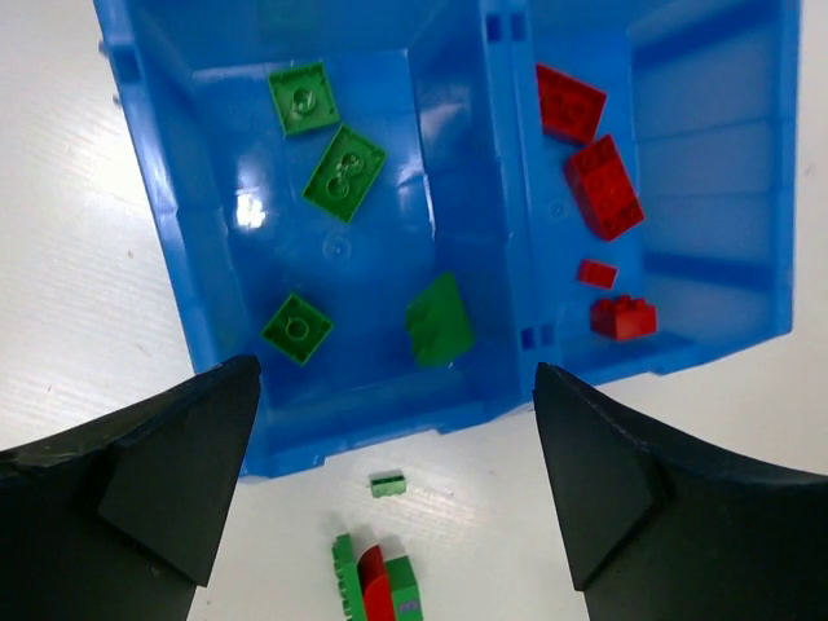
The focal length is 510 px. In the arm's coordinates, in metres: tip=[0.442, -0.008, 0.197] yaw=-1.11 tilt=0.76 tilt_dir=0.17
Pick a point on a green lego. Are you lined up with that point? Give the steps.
Green lego: pixel (352, 162)
Spot straight below the gripper: (331, 296)
Gap right in the picture: about 0.013 m
Gap up in the picture: about 0.080 m
Picture right, in the arm's axes = (cos(yaw), sin(yaw)) = (cos(-1.11), sin(-1.11)) = (0.445, -0.896)
Picture up, in the arm's axes = (-sin(yaw), cos(yaw)) = (0.896, 0.445)
Move = gap right * picture right + gap up * picture up = 0.013 * (0.445, -0.896) + 0.080 * (0.896, 0.445) = (0.077, 0.024) m
Goal = tip + move = (0.442, -0.008) + (0.077, 0.024) = (0.519, 0.016) m
Distance to move = sqrt(0.077^2 + 0.024^2) = 0.081 m
Lined up (within 0.02 m)? 0.081 >= 0.02, so no
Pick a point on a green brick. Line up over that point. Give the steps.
Green brick: pixel (303, 96)
Spot straight below the gripper: (331, 296)
Gap right in the picture: about -0.015 m
Gap up in the picture: about 0.114 m
Picture right, in the arm's axes = (cos(yaw), sin(yaw)) = (cos(-1.11), sin(-1.11)) = (0.445, -0.896)
Picture up, in the arm's axes = (-sin(yaw), cos(yaw)) = (0.896, 0.445)
Move = gap right * picture right + gap up * picture up = -0.015 * (0.445, -0.896) + 0.114 * (0.896, 0.445) = (0.095, 0.064) m
Goal = tip + move = (0.442, -0.008) + (0.095, 0.064) = (0.537, 0.056) m
Distance to move = sqrt(0.095^2 + 0.064^2) = 0.115 m
Already lined up (within 0.02 m)? 0.115 >= 0.02, so no
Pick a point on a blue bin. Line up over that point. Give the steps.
Blue bin: pixel (432, 76)
Spot straight below the gripper: (331, 296)
Gap right in the picture: about 0.052 m
Gap up in the picture: about 0.123 m
Picture right, in the arm's axes = (cos(yaw), sin(yaw)) = (cos(-1.11), sin(-1.11)) = (0.445, -0.896)
Picture up, in the arm's axes = (-sin(yaw), cos(yaw)) = (0.896, 0.445)
Move = gap right * picture right + gap up * picture up = 0.052 * (0.445, -0.896) + 0.123 * (0.896, 0.445) = (0.133, 0.008) m
Goal = tip + move = (0.442, -0.008) + (0.133, 0.008) = (0.575, 0.000) m
Distance to move = sqrt(0.133^2 + 0.008^2) = 0.133 m
Already lined up (within 0.02 m)? 0.133 >= 0.02, so no
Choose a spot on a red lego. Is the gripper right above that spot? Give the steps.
Red lego: pixel (597, 174)
Spot straight below the gripper: (331, 296)
Gap right in the picture: about 0.170 m
Gap up in the picture: about 0.079 m
Picture right, in the arm's axes = (cos(yaw), sin(yaw)) = (cos(-1.11), sin(-1.11)) = (0.445, -0.896)
Picture up, in the arm's axes = (-sin(yaw), cos(yaw)) = (0.896, 0.445)
Move = gap right * picture right + gap up * picture up = 0.170 * (0.445, -0.896) + 0.079 * (0.896, 0.445) = (0.146, -0.117) m
Goal = tip + move = (0.442, -0.008) + (0.146, -0.117) = (0.588, -0.125) m
Distance to move = sqrt(0.146^2 + (-0.117)^2) = 0.187 m
Lined up (within 0.02 m)? 0.187 >= 0.02, so no
